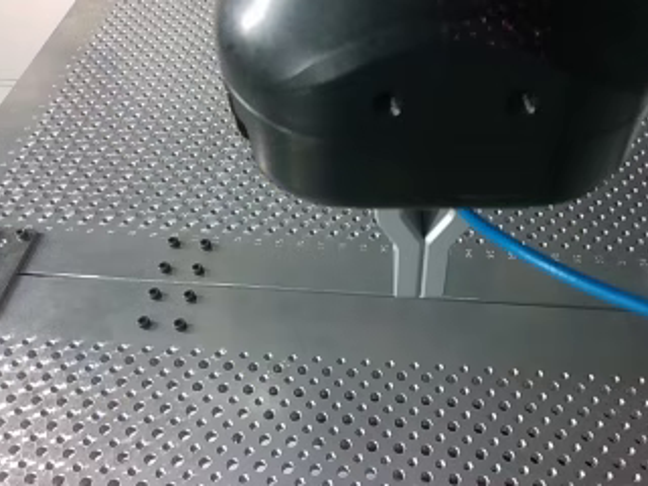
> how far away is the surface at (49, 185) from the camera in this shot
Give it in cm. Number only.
65.1
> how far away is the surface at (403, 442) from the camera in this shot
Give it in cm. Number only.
45.0
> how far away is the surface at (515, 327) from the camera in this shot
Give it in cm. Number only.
51.1
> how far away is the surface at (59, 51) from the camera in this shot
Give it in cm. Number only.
81.5
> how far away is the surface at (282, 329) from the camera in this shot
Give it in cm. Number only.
52.1
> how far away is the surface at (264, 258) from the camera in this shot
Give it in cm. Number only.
57.4
